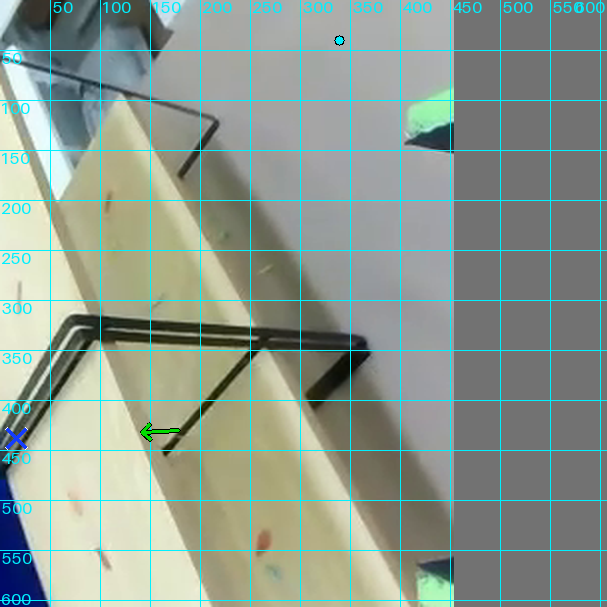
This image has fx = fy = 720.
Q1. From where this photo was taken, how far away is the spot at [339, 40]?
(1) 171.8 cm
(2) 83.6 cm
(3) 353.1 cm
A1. 2

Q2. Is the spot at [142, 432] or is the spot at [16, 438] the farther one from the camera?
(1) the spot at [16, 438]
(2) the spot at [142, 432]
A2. 1

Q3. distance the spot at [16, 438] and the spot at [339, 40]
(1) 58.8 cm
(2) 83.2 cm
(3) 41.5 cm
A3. 1

